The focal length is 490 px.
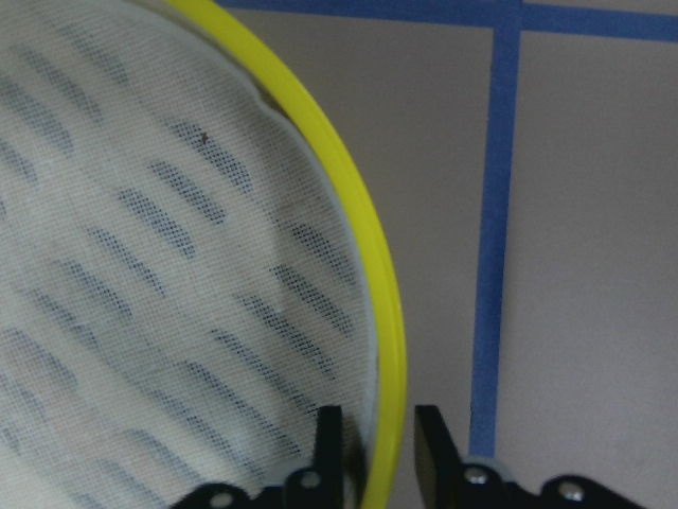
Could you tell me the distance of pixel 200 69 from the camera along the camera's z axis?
15.5 centimetres

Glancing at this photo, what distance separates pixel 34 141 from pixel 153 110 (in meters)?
0.043

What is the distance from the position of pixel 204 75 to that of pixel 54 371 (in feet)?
0.378

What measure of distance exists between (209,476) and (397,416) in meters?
0.075

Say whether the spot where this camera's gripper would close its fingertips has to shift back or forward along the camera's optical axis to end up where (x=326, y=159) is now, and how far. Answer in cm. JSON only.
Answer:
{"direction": "back", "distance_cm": 2.1}

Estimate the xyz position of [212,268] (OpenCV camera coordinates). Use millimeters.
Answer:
(-46, 6, 171)

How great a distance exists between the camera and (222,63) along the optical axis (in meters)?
0.153

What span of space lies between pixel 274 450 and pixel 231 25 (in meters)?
0.134

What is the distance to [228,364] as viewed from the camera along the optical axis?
17.2 cm

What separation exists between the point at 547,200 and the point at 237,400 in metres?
0.131

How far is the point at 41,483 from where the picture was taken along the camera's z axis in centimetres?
17.1

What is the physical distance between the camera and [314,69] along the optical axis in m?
0.171

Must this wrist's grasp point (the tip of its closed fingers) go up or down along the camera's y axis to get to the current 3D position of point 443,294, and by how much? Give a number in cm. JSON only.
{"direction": "up", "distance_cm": 4.4}

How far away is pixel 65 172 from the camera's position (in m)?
0.169

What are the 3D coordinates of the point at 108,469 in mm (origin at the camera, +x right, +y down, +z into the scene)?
(-84, 77, 173)

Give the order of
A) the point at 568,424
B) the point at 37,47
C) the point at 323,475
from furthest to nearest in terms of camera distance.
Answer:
the point at 568,424, the point at 37,47, the point at 323,475

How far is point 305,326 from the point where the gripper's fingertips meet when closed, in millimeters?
43

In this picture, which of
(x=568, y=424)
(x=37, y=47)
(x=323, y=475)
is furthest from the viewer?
(x=568, y=424)

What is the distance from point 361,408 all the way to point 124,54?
0.451ft

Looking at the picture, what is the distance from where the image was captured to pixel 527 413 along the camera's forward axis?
18.1 centimetres

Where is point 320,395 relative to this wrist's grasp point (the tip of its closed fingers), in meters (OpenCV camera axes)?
(-0.019, -0.012, 0.006)

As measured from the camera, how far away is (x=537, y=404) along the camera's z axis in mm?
181

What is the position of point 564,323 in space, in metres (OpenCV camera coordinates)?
(0.080, 0.027, 0.179)

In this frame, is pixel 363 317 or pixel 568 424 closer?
pixel 363 317

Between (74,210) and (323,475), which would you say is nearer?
(323,475)

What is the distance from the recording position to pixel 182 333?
17.3cm
